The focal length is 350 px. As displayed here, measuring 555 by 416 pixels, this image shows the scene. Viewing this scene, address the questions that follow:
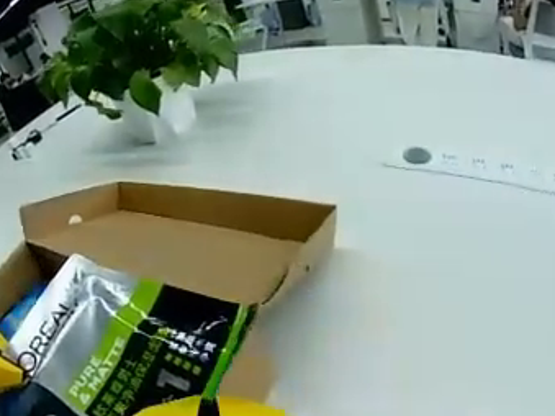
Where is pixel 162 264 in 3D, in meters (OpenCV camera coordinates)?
(-0.093, 0.046, 0.268)

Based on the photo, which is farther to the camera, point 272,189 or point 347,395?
point 272,189

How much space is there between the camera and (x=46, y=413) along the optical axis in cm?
12.1

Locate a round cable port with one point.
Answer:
[418,156]

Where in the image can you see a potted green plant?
(135,48)

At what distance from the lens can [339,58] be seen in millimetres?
821

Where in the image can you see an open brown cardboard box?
[174, 228]

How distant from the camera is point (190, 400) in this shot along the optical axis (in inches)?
3.64

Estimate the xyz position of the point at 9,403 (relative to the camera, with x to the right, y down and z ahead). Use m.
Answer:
(-0.140, 0.104, 0.121)

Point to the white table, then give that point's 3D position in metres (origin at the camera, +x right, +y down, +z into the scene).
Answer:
(470, 302), at (0.172, 0.074, 0.260)

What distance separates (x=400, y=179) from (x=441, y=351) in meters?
0.223

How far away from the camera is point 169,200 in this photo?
1.302 ft

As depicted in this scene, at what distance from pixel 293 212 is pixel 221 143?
0.284m

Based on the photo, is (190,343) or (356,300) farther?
(356,300)

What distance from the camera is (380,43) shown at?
3036mm

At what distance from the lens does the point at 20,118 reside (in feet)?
7.371

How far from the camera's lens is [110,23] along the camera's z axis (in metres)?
0.427

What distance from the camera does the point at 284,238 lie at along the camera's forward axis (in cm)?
34.0

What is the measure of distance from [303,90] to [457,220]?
1.467 ft

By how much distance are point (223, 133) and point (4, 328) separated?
1.518 ft

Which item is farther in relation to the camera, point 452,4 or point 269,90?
point 452,4
